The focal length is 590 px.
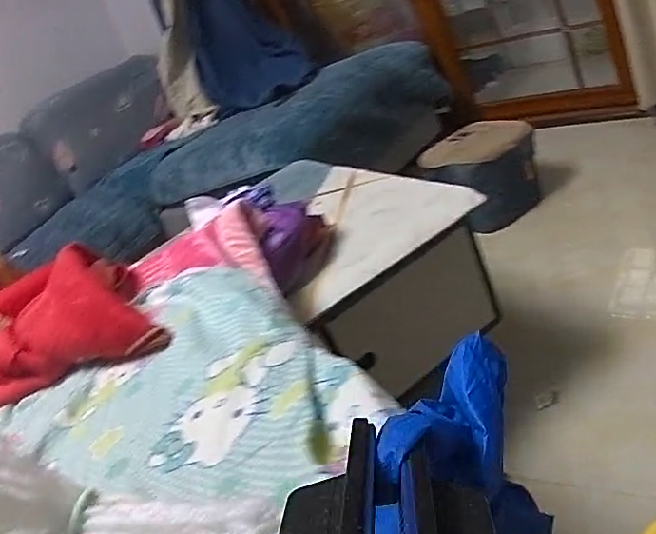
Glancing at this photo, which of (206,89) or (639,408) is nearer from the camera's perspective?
(639,408)

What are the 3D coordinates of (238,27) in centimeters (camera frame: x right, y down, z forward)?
(-43.2, -110.9, 253.1)

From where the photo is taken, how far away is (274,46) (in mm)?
2551

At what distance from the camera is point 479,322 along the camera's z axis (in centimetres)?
100.1

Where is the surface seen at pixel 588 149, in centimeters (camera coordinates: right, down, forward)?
(88.2, -41.0, 182.6)

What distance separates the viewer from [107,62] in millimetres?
3196

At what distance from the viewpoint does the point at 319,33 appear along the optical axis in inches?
107.89

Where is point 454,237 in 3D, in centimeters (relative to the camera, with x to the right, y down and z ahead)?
(20.1, -4.8, 91.4)

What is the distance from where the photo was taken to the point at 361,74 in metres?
2.059

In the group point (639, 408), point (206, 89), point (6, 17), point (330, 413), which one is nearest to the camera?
point (330, 413)

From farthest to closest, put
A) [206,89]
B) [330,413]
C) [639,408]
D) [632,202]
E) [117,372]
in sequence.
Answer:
1. [206,89]
2. [632,202]
3. [639,408]
4. [117,372]
5. [330,413]

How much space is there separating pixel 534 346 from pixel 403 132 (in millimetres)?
1188

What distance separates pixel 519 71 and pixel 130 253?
1774 mm

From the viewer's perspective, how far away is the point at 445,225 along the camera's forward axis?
0.853m

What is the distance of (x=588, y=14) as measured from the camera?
1957 millimetres

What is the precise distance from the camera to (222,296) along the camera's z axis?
1.797 ft

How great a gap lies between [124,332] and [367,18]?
2.365 m

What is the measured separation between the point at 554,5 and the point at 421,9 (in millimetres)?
566

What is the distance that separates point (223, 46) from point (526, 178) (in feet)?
5.213

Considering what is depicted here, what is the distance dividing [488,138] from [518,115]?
833 mm

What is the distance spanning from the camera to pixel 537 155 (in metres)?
1.946

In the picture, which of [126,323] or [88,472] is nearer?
[88,472]

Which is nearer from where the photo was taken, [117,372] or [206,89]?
[117,372]
